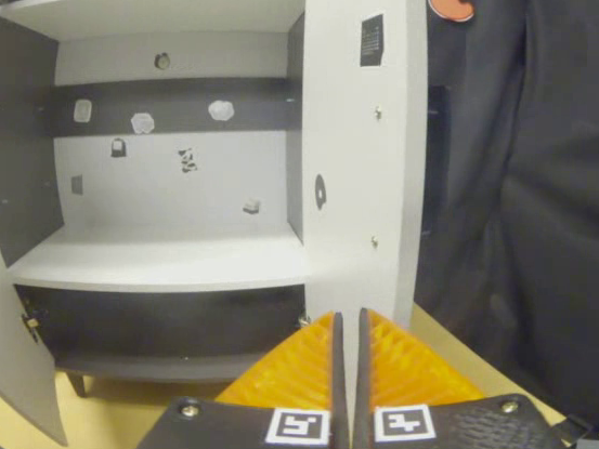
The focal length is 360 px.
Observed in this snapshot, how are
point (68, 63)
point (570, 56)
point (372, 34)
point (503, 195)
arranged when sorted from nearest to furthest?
1. point (372, 34)
2. point (68, 63)
3. point (570, 56)
4. point (503, 195)

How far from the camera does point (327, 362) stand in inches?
4.42

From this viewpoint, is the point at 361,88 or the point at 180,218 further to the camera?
the point at 180,218

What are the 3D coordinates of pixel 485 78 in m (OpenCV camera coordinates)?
(0.567, -0.496, 0.864)

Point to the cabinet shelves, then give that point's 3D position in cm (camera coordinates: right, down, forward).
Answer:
(160, 260), at (-23.1, 7.4, 54.9)

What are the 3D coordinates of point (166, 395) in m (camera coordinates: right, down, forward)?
(-0.266, 0.385, 0.568)

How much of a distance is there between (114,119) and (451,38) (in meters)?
0.929

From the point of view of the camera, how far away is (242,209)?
733 millimetres

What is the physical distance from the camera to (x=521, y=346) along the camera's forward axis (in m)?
1.089

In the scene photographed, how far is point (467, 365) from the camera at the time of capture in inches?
24.00

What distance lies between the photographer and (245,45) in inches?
23.16

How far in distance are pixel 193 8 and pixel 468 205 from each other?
1008 mm

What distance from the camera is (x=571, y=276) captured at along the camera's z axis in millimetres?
833

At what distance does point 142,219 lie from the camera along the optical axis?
2.236ft

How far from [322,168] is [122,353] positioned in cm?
52.8

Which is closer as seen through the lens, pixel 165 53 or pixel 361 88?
pixel 361 88

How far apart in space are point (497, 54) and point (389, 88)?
982 mm

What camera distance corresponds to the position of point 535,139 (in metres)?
0.890
